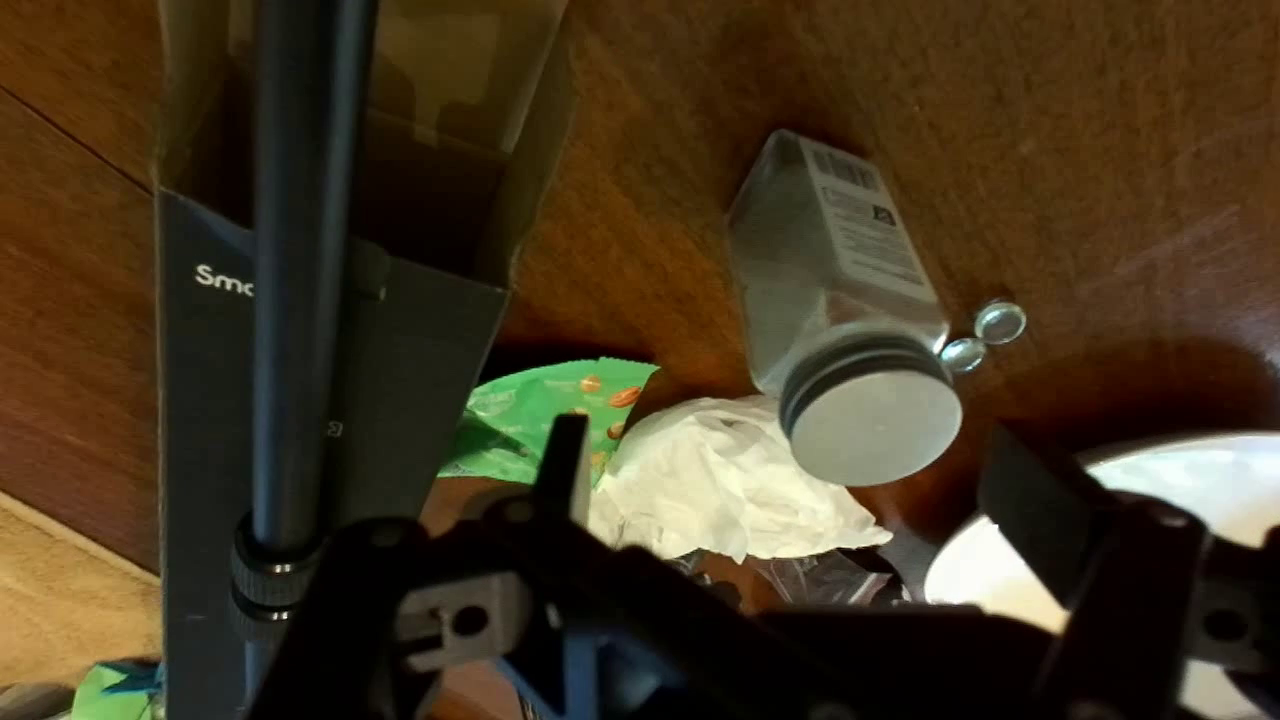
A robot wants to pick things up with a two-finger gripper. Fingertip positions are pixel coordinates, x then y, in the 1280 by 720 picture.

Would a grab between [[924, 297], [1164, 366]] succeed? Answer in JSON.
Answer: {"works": false, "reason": "finger_hits_object"}

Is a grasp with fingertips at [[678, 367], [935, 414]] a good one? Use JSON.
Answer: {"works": true}

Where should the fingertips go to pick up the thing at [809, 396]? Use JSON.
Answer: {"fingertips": [[727, 335], [961, 358]]}

